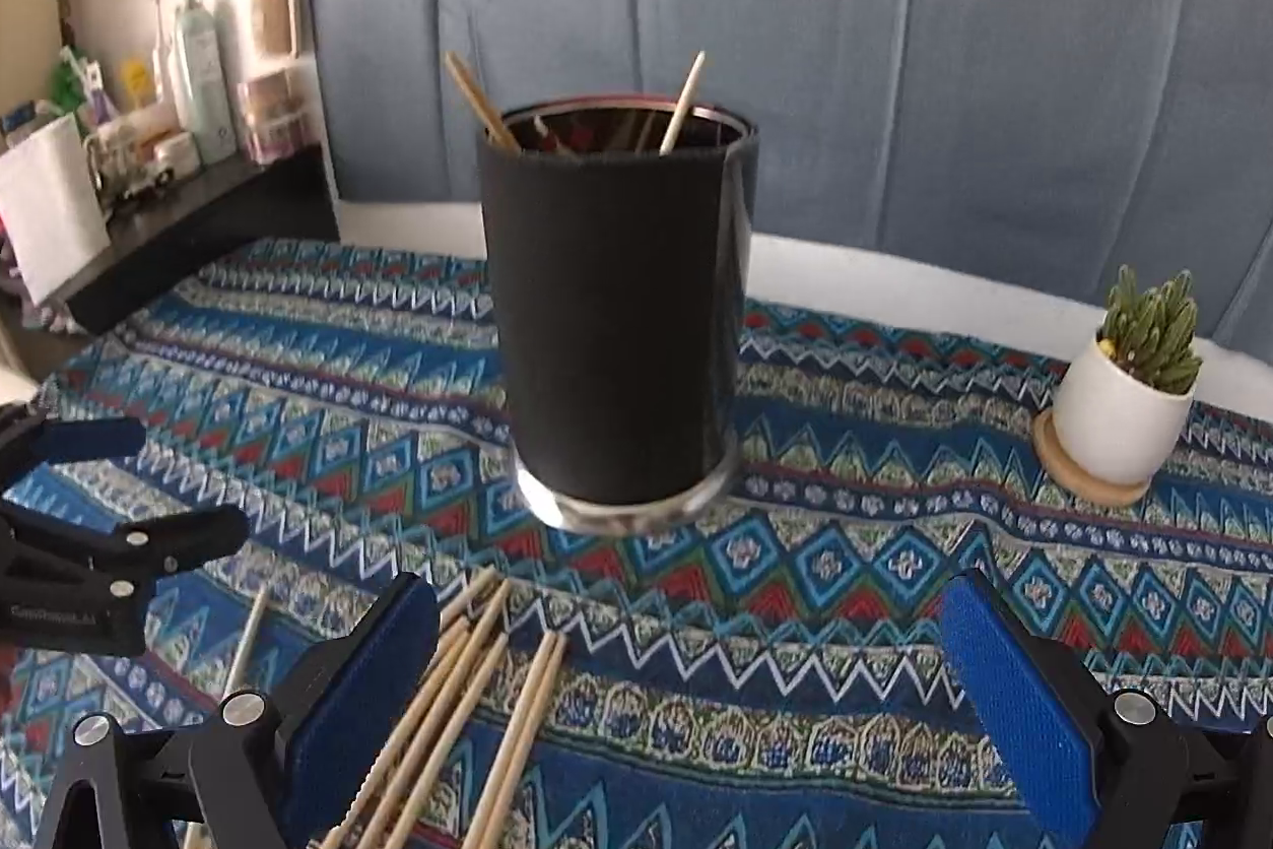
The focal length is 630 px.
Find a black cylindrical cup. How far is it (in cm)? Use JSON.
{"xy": [617, 316], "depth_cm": 21.1}
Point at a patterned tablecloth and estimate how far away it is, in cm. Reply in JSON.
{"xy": [1089, 641], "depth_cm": 21.8}
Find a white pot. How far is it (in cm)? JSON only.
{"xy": [1125, 397], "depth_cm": 25.4}
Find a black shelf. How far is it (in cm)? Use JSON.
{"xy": [206, 224], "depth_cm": 46.0}
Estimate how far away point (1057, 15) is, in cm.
31.9
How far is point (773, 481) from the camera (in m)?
0.297
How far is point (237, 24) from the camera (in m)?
0.494
